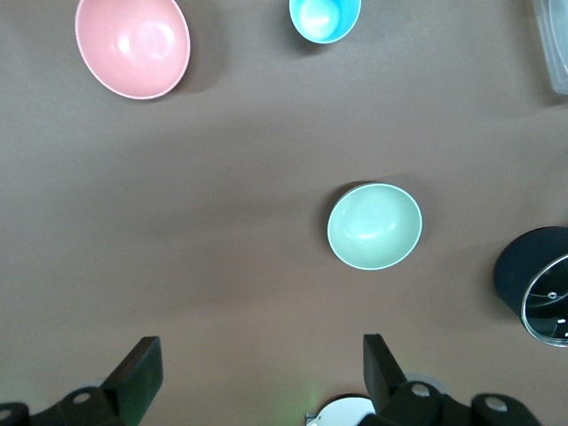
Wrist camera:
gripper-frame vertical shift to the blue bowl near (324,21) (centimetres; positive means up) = 27.4
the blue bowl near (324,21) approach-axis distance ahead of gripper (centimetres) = 30.8
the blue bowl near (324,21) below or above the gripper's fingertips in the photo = above
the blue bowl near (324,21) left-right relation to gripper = right
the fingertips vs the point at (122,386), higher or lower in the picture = higher
